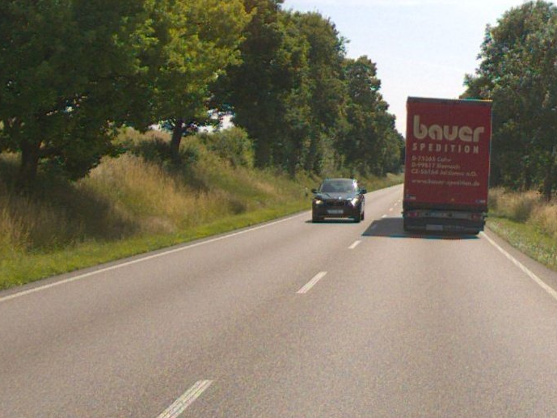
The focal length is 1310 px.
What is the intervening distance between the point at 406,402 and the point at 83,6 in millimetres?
20963

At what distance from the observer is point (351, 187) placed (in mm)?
50567

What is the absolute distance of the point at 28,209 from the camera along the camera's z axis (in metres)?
28.6

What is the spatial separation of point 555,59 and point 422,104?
79.0ft

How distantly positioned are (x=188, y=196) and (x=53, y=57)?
17410 millimetres

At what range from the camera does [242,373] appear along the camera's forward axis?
10.5 metres

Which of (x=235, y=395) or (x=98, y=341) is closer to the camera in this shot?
(x=235, y=395)

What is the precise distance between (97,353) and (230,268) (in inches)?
439

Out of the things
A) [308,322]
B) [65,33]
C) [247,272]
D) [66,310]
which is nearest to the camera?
[308,322]

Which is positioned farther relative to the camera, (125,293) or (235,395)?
(125,293)

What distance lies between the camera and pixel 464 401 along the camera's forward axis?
9149 mm

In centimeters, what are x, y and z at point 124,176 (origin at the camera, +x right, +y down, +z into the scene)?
(-514, -104, 4507)

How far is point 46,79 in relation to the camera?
2826 centimetres

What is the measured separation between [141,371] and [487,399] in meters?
2.98

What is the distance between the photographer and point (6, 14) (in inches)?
1290

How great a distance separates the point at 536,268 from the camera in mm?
24412

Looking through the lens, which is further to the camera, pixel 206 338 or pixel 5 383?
pixel 206 338

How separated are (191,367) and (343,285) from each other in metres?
8.51

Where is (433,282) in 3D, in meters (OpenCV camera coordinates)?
(2.38, 1.09, 20.02)

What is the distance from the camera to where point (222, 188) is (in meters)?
61.1

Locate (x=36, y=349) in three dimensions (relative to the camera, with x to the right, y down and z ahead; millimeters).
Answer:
(-2143, 1200, 12151)

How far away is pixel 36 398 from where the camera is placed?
9498 mm

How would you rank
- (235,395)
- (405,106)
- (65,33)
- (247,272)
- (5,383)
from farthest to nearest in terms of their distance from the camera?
(405,106), (65,33), (247,272), (5,383), (235,395)
